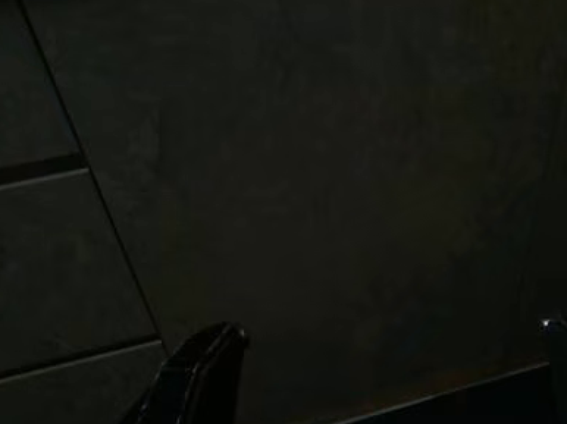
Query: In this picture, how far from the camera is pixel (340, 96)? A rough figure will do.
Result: Maybe 55 cm.
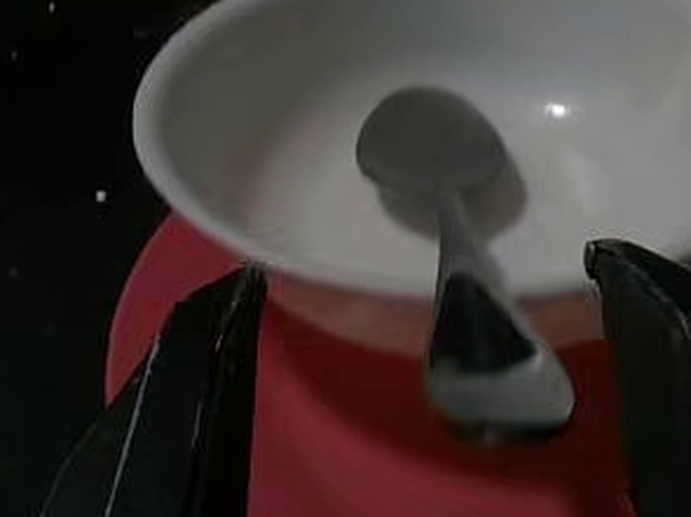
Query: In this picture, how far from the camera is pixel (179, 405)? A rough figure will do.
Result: Maybe 8 cm.
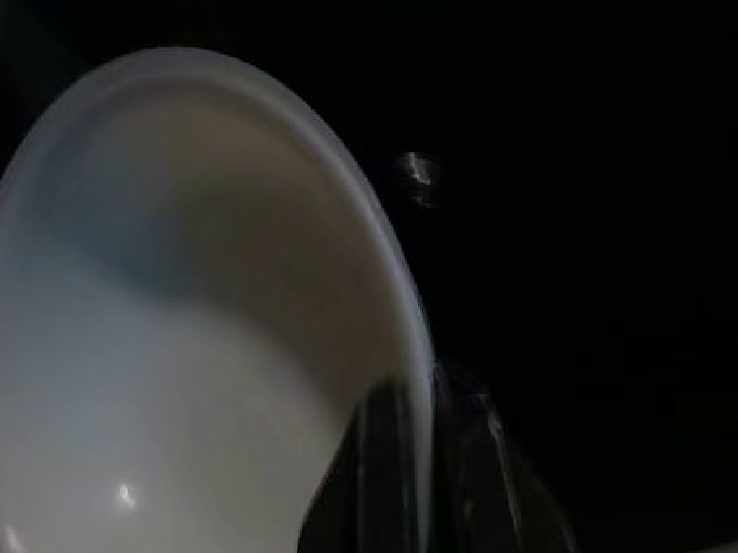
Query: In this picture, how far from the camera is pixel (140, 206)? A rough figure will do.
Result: Maybe 15 cm.
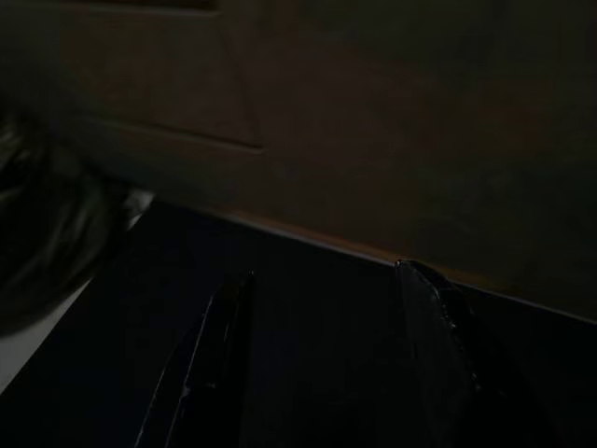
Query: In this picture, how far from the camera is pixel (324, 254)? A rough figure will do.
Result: Maybe 89 cm.
